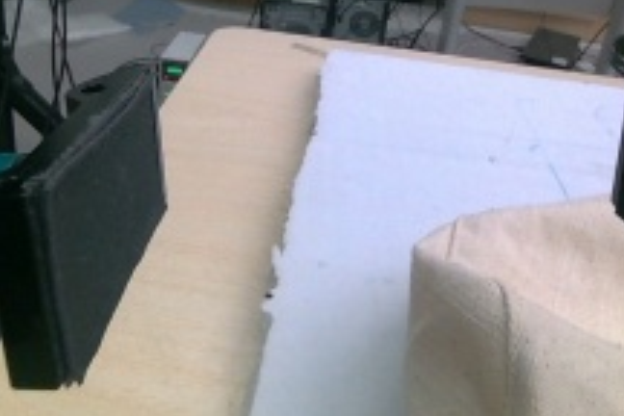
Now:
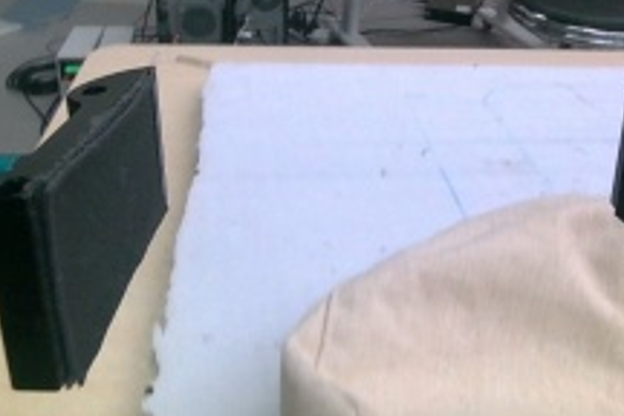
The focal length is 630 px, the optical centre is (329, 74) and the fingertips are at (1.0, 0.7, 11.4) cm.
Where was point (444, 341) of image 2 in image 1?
[561, 280]
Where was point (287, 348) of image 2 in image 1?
[418, 248]
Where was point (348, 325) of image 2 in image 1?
[472, 244]
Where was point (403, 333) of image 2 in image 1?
[523, 263]
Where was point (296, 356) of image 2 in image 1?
[427, 254]
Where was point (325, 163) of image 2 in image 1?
[436, 142]
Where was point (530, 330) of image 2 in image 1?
out of view
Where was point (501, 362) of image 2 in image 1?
[616, 312]
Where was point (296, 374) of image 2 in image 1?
[429, 265]
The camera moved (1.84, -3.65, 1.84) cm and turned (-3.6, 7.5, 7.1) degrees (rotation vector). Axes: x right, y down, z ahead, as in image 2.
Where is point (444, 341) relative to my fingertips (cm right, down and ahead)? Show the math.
Same point in image 1: (561, 280)
Lens distortion: small
With the camera's turn undone = (561, 280) rotated by (3.6, -7.5, -7.1) degrees = (488, 206)
Shift in y = 206 - 341 = -135 px
Pixels from centre = 206 - 74 = 132 px
Depth = (focal length × move down - pixels from centre × move ahead) / shift = (630 × (-3.65) - 132 × 1.84) / (-135) = (-2299.5 - 242.88) / (-135) = -2542.38 / (-135) = 18.8 cm
Right of the camera = (x - centre x) × depth / focal length = (444 - 329) × 18.8 / 630 = 3.4 cm
Down from the camera = (y - centre y) × depth / focal length = (341 - 74) × 18.8 / 630 = 8.0 cm
From the fingertips = (right, down, depth) - fingertips = (3.4, 8.0, 18.8) - (1.0, 0.7, 11.4) = (2.4, 7.3, 7.4) cm
Is that point where the fingertips would close? no
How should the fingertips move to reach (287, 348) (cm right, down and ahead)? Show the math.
Same point in image 1: (418, 248)
Lens distortion: small
With the camera's turn undone = (418, 248) rotated by (3.6, -7.5, -7.1) degrees = (352, 197)
Shift in y = 197 - 348 = -151 px
Pixels from centre = 197 - 74 = 123 px
Depth = (focal length × move down - pixels from centre × move ahead) / shift = (630 × (-3.65) - 123 × 1.84) / (-151) = (-2299.5 - 226.32) / (-151) = -2525.82 / (-151) = 16.7 cm
Right of the camera = (x - centre x) × depth / focal length = (287 - 329) × 16.7 / 630 = -1.1 cm
Down from the camera = (y - centre y) × depth / focal length = (348 - 74) × 16.7 / 630 = 7.3 cm
From the fingertips = (right, down, depth) - fingertips = (-1.1, 7.3, 16.7) - (1.0, 0.7, 11.4) = (-2.1, 6.6, 5.3) cm
Is that point where the fingertips would close? no
